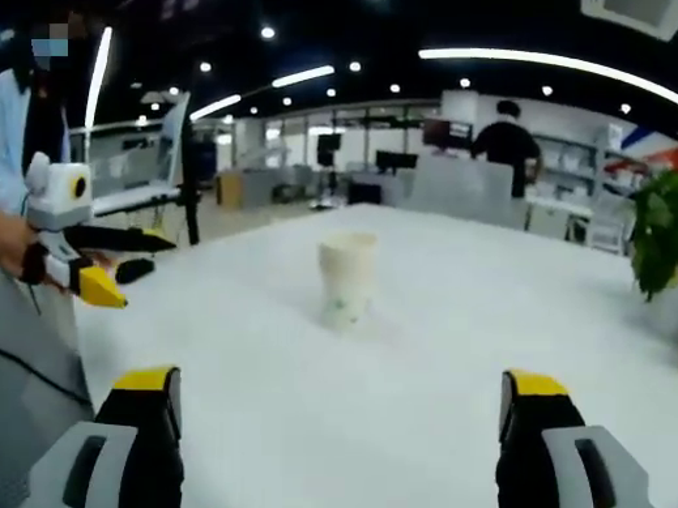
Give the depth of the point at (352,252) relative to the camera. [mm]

Approximately 302 millimetres

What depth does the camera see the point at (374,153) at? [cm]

Approximately 576.5 centimetres

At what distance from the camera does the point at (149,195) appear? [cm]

Approximately 55.0 centimetres

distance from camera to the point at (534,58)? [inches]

Approximately 81.8 inches

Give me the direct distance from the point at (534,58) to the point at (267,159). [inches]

Approximately 209.8 inches

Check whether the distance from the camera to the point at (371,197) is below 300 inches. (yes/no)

Yes

